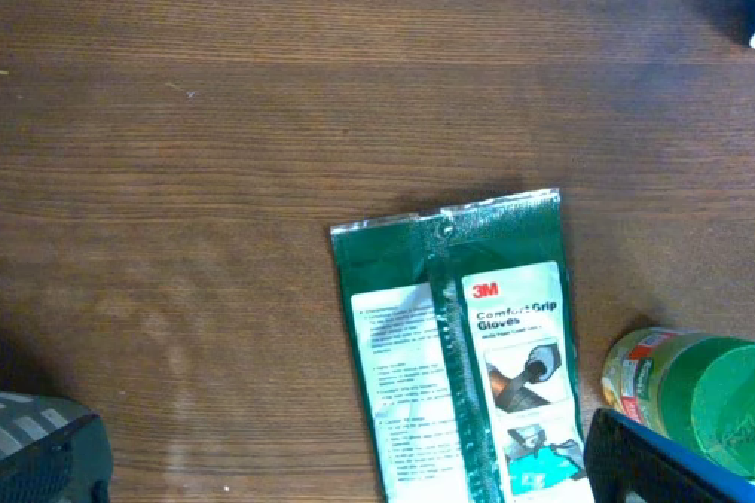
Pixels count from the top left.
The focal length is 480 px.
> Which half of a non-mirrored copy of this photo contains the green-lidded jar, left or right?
right
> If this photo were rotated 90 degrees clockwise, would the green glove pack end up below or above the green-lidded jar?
above
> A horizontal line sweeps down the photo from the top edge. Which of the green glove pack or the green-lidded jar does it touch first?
the green glove pack
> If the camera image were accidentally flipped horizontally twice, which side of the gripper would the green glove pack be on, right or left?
right
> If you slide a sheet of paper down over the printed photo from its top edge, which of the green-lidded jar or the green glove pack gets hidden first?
the green glove pack
